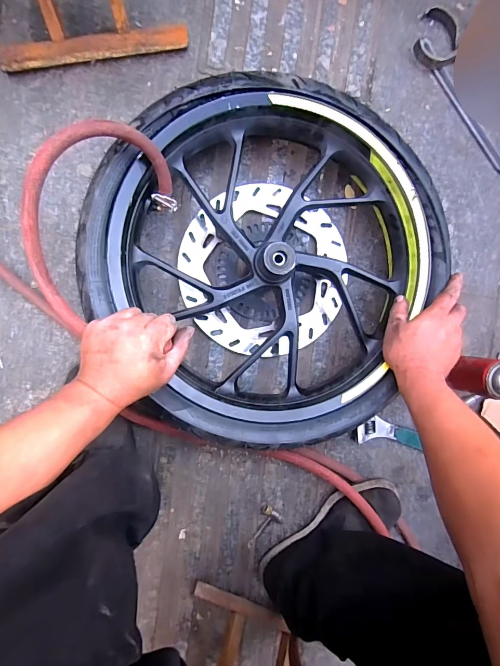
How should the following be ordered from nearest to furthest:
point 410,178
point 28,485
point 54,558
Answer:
1. point 54,558
2. point 28,485
3. point 410,178

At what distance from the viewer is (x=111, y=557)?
11.02 inches

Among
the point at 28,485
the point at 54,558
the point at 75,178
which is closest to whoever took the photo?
the point at 54,558

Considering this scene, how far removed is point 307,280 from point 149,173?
300 millimetres

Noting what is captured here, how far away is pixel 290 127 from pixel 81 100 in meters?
0.34

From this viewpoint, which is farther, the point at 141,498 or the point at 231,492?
the point at 231,492

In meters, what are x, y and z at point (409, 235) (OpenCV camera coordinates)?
(0.243, -0.148, 0.545)

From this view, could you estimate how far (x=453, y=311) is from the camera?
19.86 inches

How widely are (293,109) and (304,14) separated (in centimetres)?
26.2

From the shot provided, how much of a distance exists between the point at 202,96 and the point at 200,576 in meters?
0.75

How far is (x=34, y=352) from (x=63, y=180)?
0.28 meters

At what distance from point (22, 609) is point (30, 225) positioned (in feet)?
1.23

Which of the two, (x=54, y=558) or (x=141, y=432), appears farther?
(x=141, y=432)

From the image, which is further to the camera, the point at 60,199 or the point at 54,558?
the point at 60,199

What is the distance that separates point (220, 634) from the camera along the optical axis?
620 millimetres

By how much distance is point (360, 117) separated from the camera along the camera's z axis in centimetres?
51.5

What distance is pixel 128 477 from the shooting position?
1.325ft

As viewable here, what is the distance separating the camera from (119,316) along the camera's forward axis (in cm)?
42.6

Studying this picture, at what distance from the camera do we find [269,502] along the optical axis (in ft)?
2.06

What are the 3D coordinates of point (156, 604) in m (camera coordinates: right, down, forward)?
(-0.159, 0.464, 0.612)

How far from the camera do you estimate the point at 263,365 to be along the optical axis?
624mm

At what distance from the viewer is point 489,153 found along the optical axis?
0.68 m

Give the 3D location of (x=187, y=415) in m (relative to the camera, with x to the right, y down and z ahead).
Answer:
(-0.084, 0.111, 0.480)
